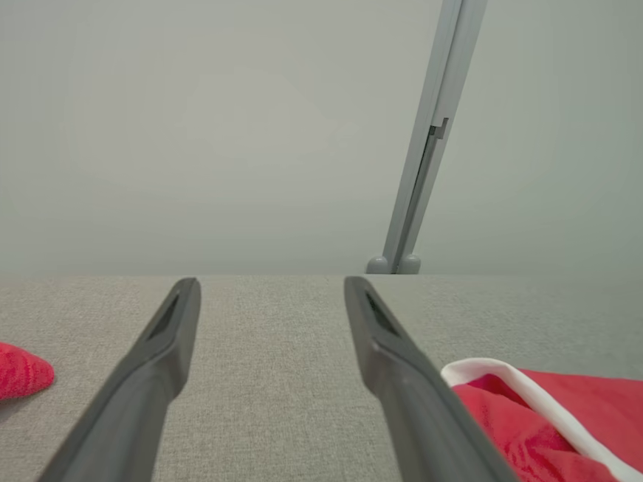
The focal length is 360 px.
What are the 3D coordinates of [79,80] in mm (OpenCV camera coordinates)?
(-348, -232, 491)

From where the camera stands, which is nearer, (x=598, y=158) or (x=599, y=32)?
(x=599, y=32)

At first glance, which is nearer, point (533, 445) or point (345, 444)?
point (533, 445)

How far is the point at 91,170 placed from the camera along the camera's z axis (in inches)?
21.54

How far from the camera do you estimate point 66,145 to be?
0.522m

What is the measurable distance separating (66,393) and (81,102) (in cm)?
46.2

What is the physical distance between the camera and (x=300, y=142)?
23.72 inches

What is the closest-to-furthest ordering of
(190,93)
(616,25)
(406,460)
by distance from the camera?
1. (406,460)
2. (190,93)
3. (616,25)

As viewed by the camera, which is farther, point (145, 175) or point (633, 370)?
point (145, 175)

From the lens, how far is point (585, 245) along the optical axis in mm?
823

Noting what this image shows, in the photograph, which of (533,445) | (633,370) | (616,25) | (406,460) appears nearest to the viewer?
(406,460)

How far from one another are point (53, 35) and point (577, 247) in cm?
102.6

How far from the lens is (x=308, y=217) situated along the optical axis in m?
0.665

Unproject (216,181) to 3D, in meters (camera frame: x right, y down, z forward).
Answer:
(-0.177, -0.099, 0.600)

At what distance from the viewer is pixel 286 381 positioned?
0.823 feet

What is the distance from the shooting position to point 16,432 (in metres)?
0.183

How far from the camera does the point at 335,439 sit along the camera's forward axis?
214 mm

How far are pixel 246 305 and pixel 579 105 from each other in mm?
689

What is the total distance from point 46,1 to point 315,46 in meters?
0.368

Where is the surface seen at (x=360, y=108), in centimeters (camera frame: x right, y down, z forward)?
(6.0, -21.1, 60.0)

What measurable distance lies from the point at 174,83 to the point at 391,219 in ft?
1.432

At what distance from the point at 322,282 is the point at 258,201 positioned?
0.946 feet

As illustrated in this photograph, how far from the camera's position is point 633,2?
2.012 feet
